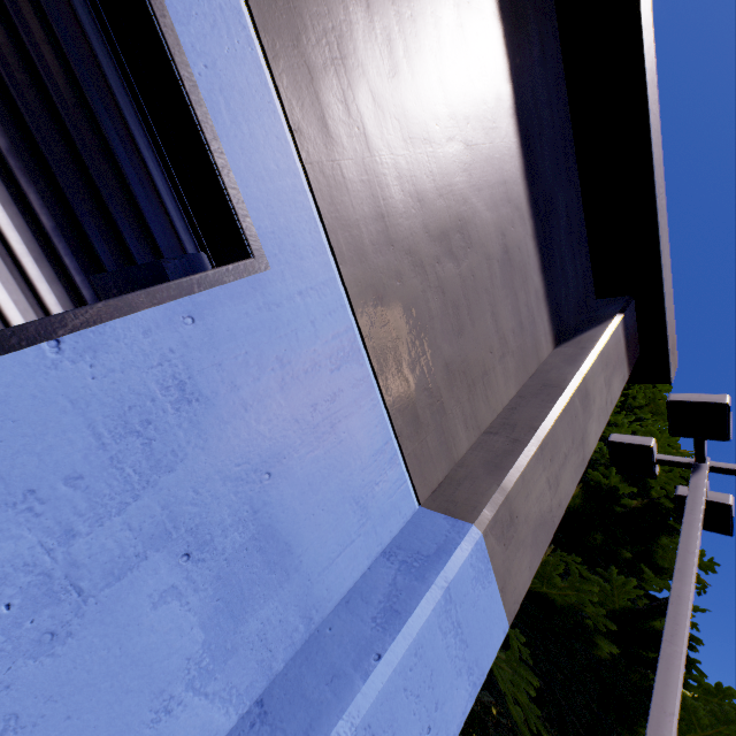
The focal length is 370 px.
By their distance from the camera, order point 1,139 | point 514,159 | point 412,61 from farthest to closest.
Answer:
point 514,159, point 412,61, point 1,139

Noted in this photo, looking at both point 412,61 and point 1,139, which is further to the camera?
point 412,61

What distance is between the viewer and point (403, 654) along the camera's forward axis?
6.21ft

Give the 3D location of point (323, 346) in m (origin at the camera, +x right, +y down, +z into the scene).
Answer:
(-0.26, -0.13, 2.17)

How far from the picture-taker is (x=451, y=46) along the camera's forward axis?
10.2 ft

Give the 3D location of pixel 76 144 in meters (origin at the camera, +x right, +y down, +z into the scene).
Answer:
(-1.31, -1.00, 1.65)

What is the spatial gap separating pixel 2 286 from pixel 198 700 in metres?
1.98

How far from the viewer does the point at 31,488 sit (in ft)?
4.25

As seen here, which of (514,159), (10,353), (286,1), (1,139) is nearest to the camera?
(10,353)

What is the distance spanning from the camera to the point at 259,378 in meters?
1.89

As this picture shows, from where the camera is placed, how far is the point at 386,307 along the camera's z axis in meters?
2.55

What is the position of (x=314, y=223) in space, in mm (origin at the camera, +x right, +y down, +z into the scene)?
(-310, -836, 2131)

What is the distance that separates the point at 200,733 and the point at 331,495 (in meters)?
1.18

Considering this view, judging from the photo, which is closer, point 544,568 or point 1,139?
point 1,139

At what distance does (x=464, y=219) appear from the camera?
10.6 ft

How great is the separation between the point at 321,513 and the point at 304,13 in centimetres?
287

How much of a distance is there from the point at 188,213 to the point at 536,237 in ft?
43.0

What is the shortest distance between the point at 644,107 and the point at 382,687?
6.51 m

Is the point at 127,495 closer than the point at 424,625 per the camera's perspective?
Yes

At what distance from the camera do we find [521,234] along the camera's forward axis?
4023 millimetres

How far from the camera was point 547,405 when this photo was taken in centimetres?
351

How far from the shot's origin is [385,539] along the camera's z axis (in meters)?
2.53

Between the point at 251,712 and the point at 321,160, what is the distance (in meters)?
2.96
